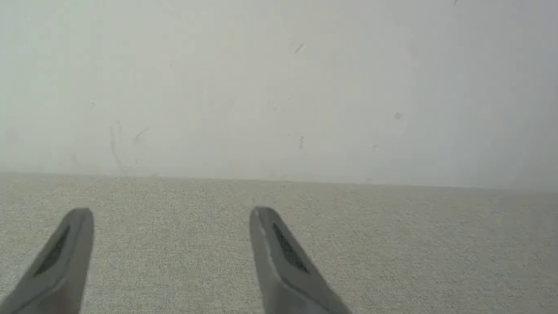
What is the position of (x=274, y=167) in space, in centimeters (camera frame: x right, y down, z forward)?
(-0.9, 1.7, 60.7)

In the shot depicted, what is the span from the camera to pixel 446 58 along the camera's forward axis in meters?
0.583

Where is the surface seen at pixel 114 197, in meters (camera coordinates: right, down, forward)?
(-0.157, 0.041, 0.367)

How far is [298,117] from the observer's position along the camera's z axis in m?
0.577

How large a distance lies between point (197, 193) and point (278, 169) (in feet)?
0.729

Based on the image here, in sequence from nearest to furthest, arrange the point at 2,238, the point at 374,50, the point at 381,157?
the point at 2,238
the point at 374,50
the point at 381,157

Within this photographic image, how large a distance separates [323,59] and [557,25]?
0.303m

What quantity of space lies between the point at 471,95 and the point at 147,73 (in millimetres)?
438

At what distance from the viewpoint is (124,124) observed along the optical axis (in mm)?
527

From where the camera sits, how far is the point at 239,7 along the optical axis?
19.41 inches

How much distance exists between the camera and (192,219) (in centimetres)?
35.0

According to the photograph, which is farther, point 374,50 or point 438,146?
point 438,146

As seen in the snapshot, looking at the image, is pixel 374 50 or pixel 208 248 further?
pixel 374 50

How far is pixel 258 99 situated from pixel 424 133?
0.800 feet

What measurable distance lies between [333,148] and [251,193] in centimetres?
22.4

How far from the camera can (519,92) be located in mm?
629

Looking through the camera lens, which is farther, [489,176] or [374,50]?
[489,176]

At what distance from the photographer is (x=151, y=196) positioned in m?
0.381

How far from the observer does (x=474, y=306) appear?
1.001ft

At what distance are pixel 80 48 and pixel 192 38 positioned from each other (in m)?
0.141

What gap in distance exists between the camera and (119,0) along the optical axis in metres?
0.456

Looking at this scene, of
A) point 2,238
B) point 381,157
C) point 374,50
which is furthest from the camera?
point 381,157

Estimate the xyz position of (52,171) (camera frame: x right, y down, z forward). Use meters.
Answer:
(-0.326, 0.023, 0.535)
